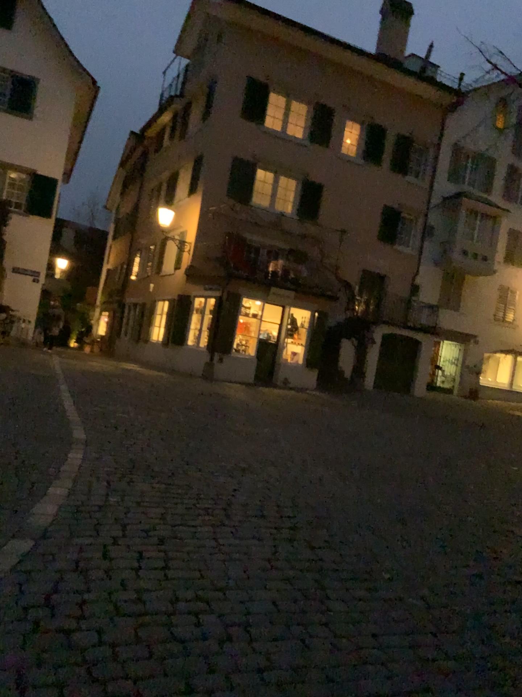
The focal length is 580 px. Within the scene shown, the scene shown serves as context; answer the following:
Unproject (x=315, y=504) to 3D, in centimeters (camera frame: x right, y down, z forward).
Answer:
(47, 137, 490)

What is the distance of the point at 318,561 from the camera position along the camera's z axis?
3.66 meters

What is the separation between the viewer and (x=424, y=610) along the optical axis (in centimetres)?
318

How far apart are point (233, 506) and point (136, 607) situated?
6.04ft

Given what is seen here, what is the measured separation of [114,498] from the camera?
423cm

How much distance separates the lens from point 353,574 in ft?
11.6

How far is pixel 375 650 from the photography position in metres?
2.69

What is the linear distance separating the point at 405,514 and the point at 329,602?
6.56 ft

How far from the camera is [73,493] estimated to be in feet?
13.8

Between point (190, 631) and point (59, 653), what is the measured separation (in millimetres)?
568

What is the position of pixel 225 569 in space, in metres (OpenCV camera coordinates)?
(-0.20, 1.30, 3.31)

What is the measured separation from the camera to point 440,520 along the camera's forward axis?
4867mm

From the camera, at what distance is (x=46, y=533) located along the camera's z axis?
3.41 metres

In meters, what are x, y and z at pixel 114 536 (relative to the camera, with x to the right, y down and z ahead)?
(-0.89, 1.18, 3.52)

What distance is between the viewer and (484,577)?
3.77m
